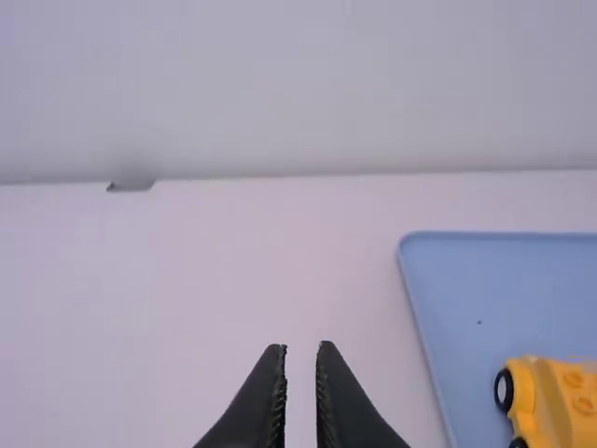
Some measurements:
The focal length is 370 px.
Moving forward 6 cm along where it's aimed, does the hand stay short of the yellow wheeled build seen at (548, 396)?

yes

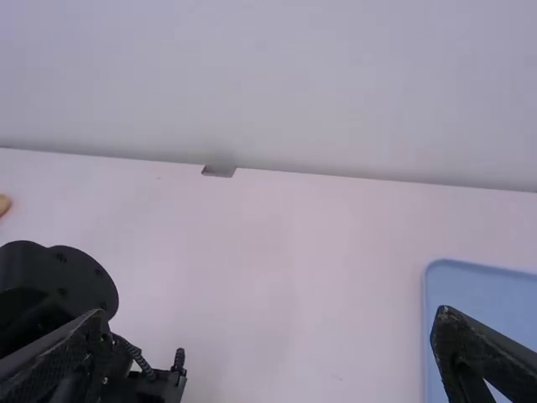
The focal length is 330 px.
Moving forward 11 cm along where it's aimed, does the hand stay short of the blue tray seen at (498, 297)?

yes

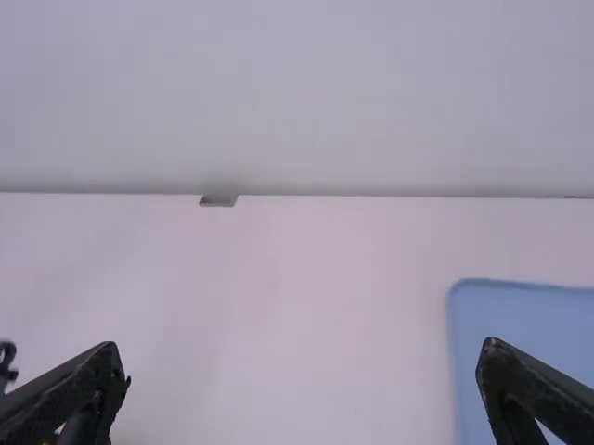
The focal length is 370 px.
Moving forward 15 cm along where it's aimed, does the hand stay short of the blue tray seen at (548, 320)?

yes

